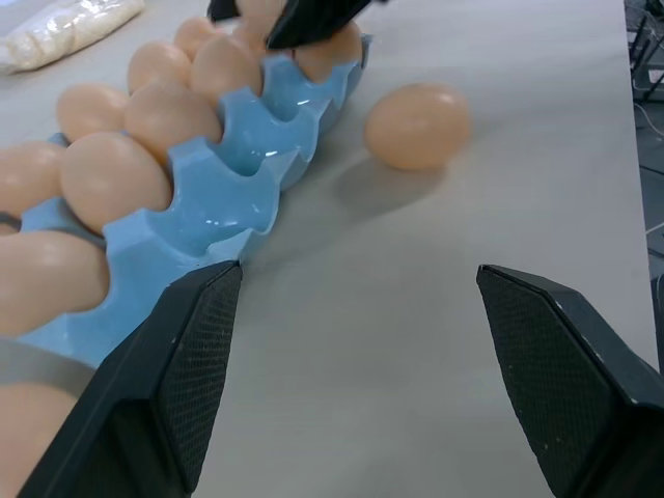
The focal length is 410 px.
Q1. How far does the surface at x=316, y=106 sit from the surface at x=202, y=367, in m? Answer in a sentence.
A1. The vector from the surface at x=202, y=367 to the surface at x=316, y=106 has a length of 0.169 metres.

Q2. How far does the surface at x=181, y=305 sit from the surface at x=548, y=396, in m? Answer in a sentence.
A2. The vector from the surface at x=548, y=396 to the surface at x=181, y=305 has a length of 0.066 metres.

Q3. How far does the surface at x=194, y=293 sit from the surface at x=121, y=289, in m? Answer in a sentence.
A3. The vector from the surface at x=121, y=289 to the surface at x=194, y=293 has a length of 0.090 metres.

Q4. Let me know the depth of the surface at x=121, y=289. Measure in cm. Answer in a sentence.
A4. The z-distance from the camera to the surface at x=121, y=289 is 14.8 centimetres.

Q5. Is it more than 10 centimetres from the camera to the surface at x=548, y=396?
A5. Nope.

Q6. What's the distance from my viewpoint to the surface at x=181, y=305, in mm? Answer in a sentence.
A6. Seen from the camera, the surface at x=181, y=305 lies at a depth of 70 millimetres.

